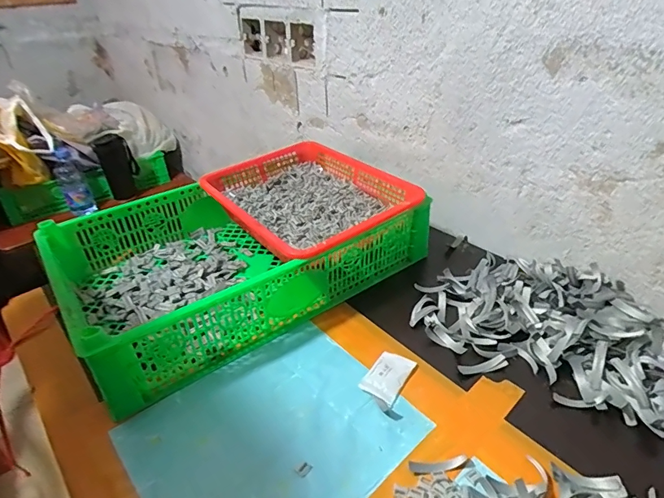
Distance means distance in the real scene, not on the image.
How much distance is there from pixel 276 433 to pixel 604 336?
14.46 inches

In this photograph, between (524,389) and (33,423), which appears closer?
(524,389)

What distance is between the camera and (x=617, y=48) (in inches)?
18.01

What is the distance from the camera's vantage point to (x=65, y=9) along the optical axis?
139.0cm

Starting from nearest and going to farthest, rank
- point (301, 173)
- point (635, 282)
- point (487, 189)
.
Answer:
1. point (635, 282)
2. point (487, 189)
3. point (301, 173)

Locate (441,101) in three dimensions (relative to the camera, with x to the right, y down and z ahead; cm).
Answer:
(16.5, -22.1, 64.5)

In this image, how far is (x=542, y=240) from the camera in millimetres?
608

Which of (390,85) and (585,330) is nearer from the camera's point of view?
(585,330)

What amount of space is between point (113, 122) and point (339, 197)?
37.31 inches

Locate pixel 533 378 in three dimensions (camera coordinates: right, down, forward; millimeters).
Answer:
(218, 140, 465)

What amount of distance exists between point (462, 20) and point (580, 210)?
294mm

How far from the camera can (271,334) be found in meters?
0.536

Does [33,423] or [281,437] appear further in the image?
[33,423]

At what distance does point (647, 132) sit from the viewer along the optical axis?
465mm

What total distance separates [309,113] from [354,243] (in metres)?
0.435

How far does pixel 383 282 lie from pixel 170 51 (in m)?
1.034

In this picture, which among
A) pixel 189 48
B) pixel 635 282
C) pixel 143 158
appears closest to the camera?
pixel 635 282

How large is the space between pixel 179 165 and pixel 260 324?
3.659 ft

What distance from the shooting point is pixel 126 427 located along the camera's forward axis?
43.1cm

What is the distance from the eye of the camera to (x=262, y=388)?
46.4 centimetres

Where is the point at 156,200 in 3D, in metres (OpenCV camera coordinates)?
(-0.263, -0.073, 0.646)

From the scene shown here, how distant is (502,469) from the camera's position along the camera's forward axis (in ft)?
1.282

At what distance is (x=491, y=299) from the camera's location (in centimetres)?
55.4
